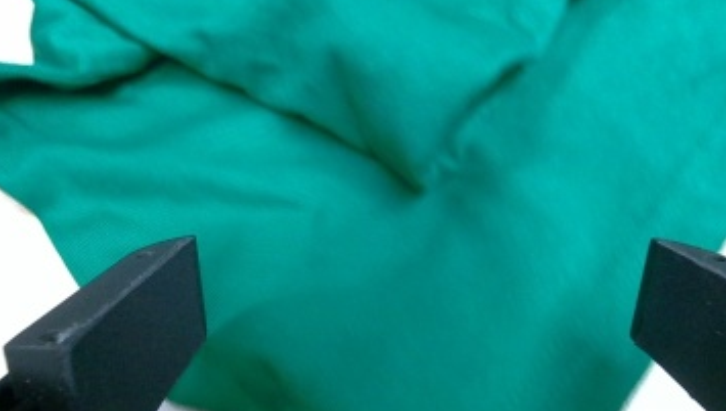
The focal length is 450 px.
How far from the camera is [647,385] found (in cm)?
9.9

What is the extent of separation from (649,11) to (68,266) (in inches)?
7.97

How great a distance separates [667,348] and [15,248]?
160 mm

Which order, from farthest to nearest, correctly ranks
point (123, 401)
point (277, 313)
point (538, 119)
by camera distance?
1. point (538, 119)
2. point (277, 313)
3. point (123, 401)

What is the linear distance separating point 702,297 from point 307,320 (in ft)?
0.234

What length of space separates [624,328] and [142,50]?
0.466ft

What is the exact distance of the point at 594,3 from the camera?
16.8 cm

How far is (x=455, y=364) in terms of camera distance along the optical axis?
91 millimetres

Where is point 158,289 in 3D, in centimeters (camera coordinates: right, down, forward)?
(-3.1, 1.3, 6.9)

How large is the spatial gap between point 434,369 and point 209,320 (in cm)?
4.7

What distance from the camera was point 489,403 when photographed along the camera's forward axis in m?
0.092

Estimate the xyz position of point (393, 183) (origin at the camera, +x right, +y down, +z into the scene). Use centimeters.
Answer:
(0.8, -0.5, 11.0)

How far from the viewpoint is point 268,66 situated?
128mm

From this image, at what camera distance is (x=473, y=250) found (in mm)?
104

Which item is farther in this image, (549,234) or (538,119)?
(538,119)

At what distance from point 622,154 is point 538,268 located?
0.055 metres

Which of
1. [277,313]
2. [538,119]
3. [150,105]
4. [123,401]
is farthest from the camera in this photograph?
[538,119]

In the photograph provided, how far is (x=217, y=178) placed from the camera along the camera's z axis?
114mm

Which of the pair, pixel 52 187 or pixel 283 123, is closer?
pixel 52 187

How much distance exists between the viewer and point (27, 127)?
11.8cm

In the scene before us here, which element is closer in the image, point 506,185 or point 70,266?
point 70,266

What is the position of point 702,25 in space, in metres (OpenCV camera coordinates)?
(0.125, -0.066, 0.160)

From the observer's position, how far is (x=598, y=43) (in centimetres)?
15.5
